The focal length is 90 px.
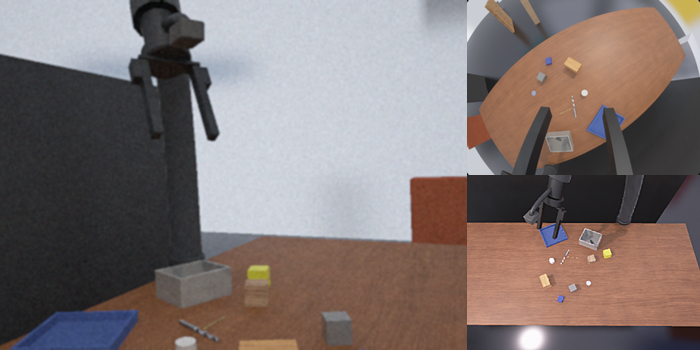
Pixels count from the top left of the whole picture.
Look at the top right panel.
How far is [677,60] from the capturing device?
0.423 m

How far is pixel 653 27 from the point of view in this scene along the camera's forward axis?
16.57 inches

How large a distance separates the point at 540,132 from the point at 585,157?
850mm

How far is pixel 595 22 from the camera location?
0.401 meters

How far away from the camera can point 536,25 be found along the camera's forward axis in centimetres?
110.3

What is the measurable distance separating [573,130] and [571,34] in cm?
46.3

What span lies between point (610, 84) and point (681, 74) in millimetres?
1127

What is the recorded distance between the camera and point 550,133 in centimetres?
35.0

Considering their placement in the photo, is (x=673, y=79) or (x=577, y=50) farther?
(x=673, y=79)

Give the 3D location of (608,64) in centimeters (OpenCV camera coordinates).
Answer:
(11.5, -10.7, 39.4)

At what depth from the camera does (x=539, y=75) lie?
0.349 m

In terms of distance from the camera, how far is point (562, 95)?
0.382 m

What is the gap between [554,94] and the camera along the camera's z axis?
38.1 cm

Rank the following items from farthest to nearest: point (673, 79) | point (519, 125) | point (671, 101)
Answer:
point (673, 79)
point (671, 101)
point (519, 125)

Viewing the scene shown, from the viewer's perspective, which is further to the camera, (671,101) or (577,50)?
(671,101)

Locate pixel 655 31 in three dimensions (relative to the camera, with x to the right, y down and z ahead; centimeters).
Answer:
(53.1, -41.5, 42.0)

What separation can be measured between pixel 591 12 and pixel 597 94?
1.523 m
